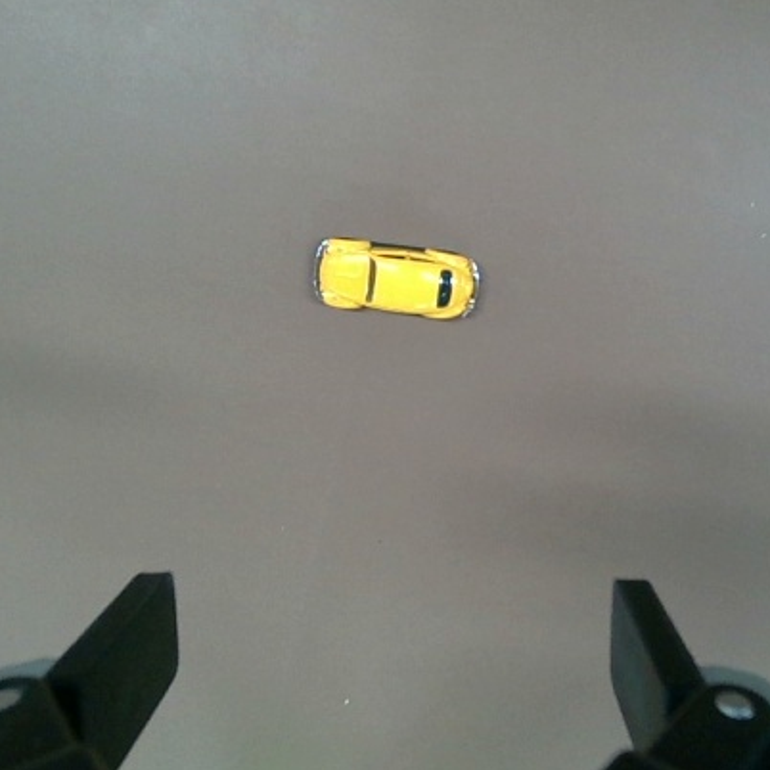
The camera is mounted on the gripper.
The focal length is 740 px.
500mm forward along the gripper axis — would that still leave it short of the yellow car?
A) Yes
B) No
B
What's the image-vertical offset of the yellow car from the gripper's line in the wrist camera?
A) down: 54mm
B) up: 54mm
B
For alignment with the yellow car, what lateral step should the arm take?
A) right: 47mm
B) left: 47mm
B
